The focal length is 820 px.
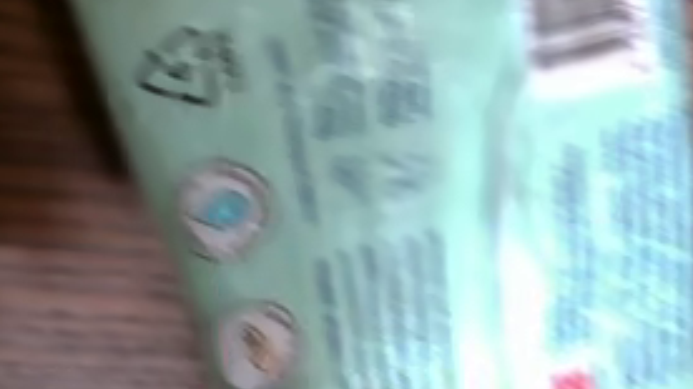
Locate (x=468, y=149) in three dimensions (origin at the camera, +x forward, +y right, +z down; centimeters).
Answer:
(10.4, 1.4, -0.6)

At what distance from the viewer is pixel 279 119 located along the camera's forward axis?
0.315ft

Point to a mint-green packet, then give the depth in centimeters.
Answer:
(463,179), 10.5 centimeters

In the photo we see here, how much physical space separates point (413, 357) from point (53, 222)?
0.053 m

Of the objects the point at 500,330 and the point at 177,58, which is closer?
the point at 177,58

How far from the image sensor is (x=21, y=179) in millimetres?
109

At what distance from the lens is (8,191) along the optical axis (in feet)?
0.359

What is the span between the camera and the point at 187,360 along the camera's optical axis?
12.7cm

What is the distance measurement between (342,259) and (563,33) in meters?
0.039

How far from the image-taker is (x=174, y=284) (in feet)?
0.401

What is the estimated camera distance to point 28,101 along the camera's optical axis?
0.107 m

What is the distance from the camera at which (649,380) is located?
127 mm

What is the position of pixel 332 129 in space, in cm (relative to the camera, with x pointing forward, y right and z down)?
(9.8, -0.2, -0.8)

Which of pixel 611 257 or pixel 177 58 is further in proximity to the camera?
pixel 611 257

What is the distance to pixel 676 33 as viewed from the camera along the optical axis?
0.115 metres

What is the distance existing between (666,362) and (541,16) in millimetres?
56

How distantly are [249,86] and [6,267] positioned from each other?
0.158 feet
